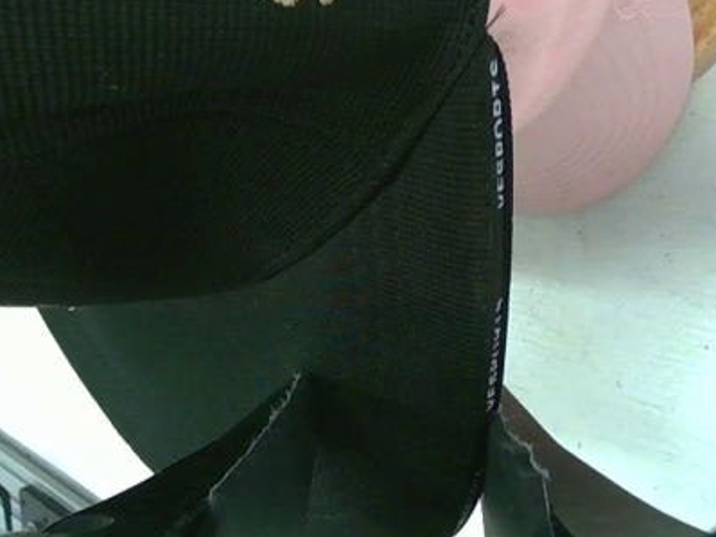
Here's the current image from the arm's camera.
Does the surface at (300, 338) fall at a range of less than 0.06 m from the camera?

no

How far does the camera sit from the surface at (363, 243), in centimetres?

around 13 cm

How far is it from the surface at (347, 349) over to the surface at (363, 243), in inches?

around 1 in

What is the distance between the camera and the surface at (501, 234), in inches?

around 4 in

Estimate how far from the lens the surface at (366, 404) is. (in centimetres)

around 14 cm

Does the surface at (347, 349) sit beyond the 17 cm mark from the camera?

no

